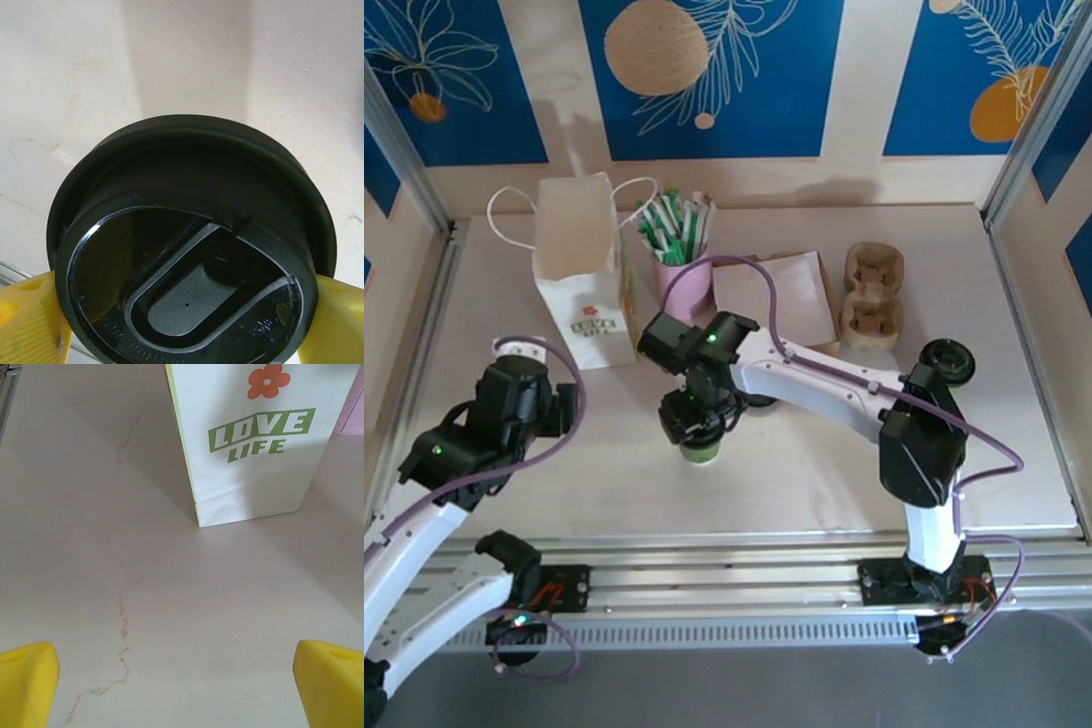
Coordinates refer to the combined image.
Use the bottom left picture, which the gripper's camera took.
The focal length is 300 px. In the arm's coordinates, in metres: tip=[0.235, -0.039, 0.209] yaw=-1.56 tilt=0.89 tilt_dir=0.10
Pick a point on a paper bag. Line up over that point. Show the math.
Paper bag: pixel (252, 447)
Going straight down, the gripper lands at: (199, 675)
Offset right in the image ≈ 0.053 m
Offset up in the image ≈ 0.159 m
Image right, in the arm's axes = (cos(yaw), sin(yaw)) = (cos(-1.56), sin(-1.56)) = (0.011, -1.000)
Image up, in the arm's axes = (-sin(yaw), cos(yaw)) = (1.000, 0.011)
Move = offset right × image right + offset up × image up = 0.053 × (0.011, -1.000) + 0.159 × (1.000, 0.011) = (0.160, -0.051) m
Target = tip + move = (0.235, -0.039) + (0.160, -0.051) = (0.395, -0.090) m
Distance to move = √(0.160² + (-0.051)²) = 0.168 m
Lined up to begin with (within 0.02 m)? 0.168 ≥ 0.02, so no
